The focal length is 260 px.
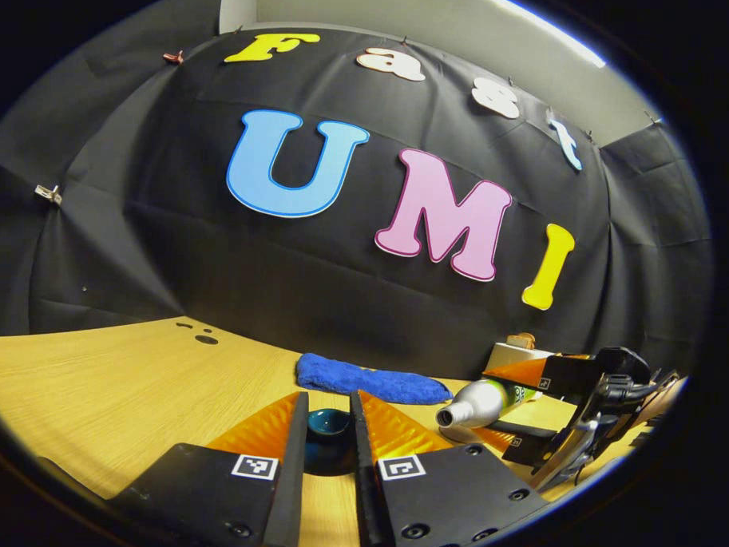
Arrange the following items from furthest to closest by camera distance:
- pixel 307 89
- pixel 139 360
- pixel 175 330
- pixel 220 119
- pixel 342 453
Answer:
1. pixel 307 89
2. pixel 220 119
3. pixel 175 330
4. pixel 139 360
5. pixel 342 453

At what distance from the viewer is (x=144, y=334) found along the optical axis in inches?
13.40

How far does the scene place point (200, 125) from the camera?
48.4 cm

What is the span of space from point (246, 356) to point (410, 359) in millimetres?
408

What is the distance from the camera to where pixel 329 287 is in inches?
22.95

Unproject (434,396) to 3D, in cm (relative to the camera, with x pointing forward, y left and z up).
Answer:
(44.5, -14.9, -27.5)

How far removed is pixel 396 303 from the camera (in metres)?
0.612

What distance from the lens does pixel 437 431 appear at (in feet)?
1.039

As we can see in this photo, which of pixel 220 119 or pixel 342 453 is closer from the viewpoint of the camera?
pixel 342 453

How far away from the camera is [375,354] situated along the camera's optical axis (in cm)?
61.2

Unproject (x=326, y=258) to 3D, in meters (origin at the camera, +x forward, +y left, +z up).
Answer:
(0.577, 0.087, 0.040)

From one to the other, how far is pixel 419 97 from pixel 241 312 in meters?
0.924

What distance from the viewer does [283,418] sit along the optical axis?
10.0cm

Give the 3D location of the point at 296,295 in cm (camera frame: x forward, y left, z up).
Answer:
(57.3, 15.6, -5.7)

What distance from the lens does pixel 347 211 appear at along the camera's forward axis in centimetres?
58.5

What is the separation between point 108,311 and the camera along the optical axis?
41.5cm

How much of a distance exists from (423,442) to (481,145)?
0.882m

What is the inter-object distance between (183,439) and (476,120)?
1101 millimetres

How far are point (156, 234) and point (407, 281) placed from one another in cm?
64.8

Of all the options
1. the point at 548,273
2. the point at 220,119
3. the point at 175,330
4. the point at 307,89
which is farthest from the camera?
the point at 548,273

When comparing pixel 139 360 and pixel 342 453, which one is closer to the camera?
pixel 342 453

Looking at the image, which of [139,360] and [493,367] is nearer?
[139,360]

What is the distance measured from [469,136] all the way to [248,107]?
0.672 metres
